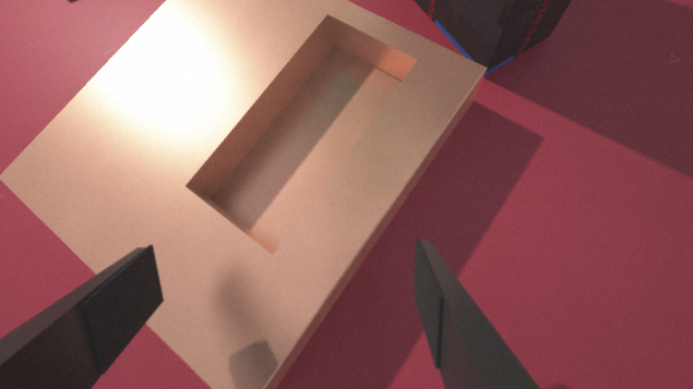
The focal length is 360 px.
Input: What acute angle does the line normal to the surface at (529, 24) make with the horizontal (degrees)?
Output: 0
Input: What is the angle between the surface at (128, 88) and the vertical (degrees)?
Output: 90
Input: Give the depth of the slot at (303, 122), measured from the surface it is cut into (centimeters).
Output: 2
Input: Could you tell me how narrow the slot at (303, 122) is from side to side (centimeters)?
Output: 4
